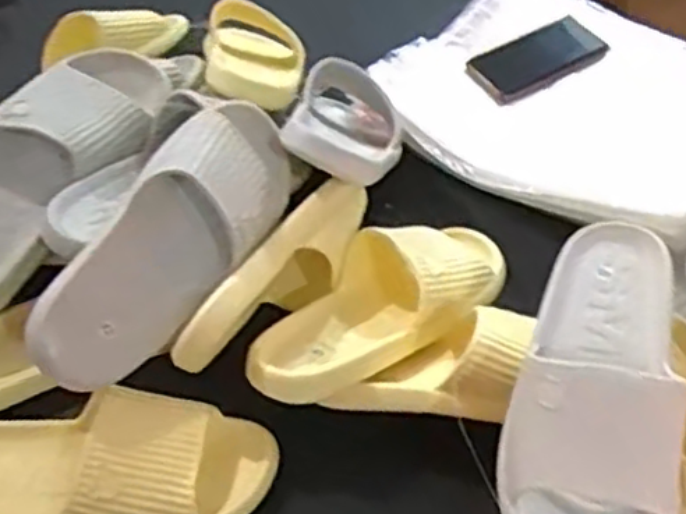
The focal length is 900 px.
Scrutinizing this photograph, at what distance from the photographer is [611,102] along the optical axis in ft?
3.33

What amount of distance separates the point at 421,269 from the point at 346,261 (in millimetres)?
68

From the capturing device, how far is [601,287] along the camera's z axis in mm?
641

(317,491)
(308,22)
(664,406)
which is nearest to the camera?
(664,406)

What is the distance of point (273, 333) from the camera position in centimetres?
72.9

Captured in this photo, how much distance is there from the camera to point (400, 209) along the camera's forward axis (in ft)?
2.94

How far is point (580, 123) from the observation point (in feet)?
3.36

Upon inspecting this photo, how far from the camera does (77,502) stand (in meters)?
0.65

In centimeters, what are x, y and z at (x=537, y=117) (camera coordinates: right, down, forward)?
(22.7, -16.3, 103.0)

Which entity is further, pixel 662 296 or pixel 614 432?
pixel 662 296

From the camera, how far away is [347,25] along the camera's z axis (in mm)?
1491

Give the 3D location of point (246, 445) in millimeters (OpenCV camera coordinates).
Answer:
(-74, 144, 695)

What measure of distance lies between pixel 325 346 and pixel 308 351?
0.01 meters

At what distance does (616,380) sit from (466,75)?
55.0cm

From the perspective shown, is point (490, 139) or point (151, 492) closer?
point (151, 492)

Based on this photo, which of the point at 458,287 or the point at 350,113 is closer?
the point at 458,287

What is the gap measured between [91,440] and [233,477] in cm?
10.6

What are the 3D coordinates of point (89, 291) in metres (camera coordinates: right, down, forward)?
(-0.181, 0.025, 0.663)

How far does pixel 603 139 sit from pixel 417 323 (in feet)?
1.40

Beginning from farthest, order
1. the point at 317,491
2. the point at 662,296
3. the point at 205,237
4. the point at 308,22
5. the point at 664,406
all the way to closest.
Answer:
the point at 308,22 > the point at 205,237 > the point at 317,491 > the point at 662,296 > the point at 664,406

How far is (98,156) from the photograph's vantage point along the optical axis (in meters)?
0.77

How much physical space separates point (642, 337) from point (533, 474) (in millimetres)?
136

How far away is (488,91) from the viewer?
3.254ft
